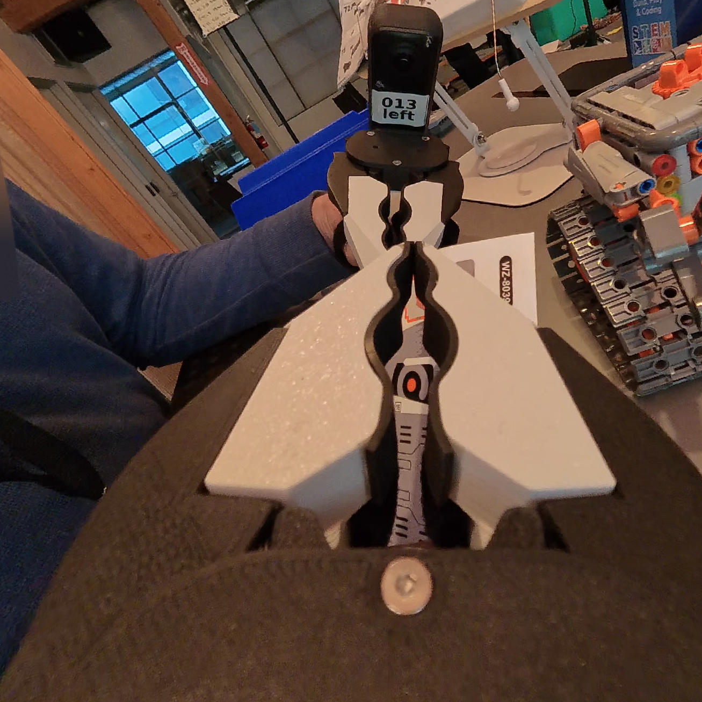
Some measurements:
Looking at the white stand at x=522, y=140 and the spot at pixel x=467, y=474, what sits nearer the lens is the spot at pixel x=467, y=474.
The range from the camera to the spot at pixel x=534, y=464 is 67 mm.
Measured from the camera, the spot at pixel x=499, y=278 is 169 mm away.
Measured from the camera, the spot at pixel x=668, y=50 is 288 mm away.
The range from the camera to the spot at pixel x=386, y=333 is 104 mm.
